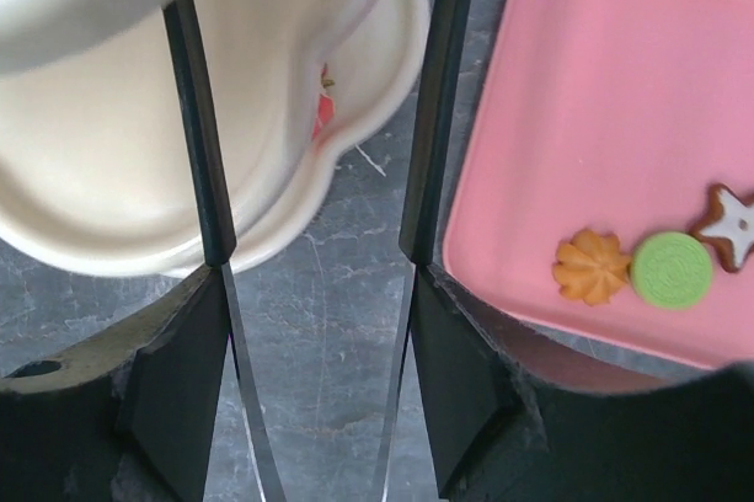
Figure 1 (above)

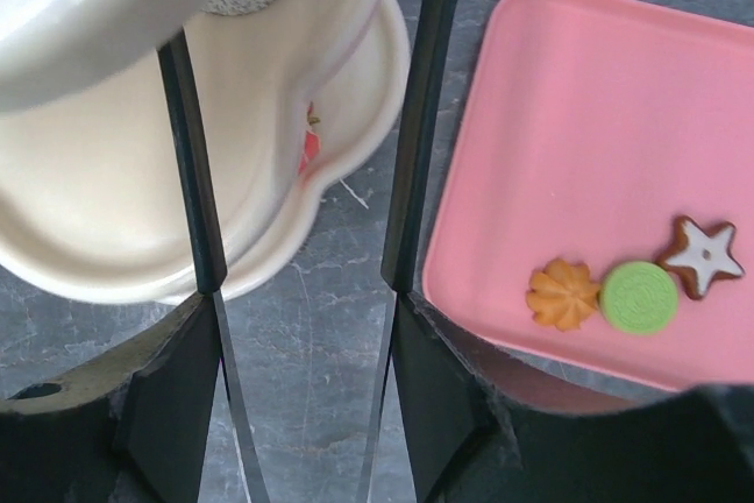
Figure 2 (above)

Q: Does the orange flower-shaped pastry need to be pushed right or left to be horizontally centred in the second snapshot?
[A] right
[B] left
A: [B] left
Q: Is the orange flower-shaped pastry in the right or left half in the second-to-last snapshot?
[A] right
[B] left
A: [A] right
